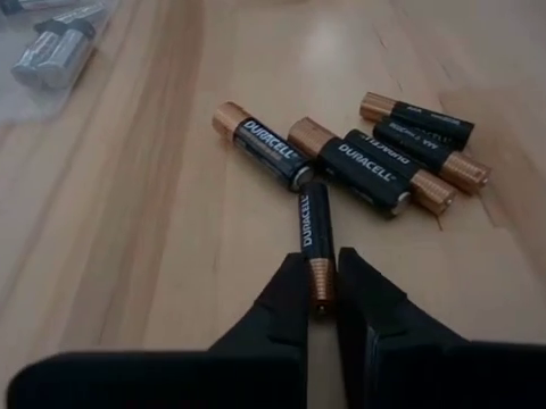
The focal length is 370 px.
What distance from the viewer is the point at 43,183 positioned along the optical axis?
13.1cm

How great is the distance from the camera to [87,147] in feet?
0.461

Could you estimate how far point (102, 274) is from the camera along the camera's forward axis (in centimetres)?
10.7

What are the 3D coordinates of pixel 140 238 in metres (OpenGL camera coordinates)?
(-0.041, -0.010, -0.114)

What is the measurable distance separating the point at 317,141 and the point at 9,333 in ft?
0.342

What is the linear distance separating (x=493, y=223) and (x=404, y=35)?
0.101 meters

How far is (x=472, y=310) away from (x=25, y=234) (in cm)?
13.0

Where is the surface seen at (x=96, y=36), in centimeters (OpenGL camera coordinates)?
(-9.1, 8.6, -18.9)

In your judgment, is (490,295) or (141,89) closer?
(490,295)

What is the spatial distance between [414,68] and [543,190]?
0.229ft

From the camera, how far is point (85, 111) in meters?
0.153

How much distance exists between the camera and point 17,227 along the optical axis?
0.383 ft

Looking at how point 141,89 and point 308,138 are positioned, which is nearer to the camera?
point 308,138

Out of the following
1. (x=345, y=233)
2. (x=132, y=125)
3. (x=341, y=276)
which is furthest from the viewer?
(x=132, y=125)

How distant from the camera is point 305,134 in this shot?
0.125 metres

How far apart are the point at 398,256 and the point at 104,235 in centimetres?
8.9

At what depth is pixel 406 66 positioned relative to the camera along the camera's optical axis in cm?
15.2

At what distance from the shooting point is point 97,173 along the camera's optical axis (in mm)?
132

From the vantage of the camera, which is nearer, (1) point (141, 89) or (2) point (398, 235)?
(2) point (398, 235)

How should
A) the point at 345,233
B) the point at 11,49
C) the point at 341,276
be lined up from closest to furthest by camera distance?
the point at 341,276 → the point at 345,233 → the point at 11,49

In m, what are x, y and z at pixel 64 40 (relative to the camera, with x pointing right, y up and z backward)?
(-0.102, 0.080, -0.178)

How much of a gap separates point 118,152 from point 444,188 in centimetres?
11.2

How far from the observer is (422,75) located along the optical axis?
0.147m
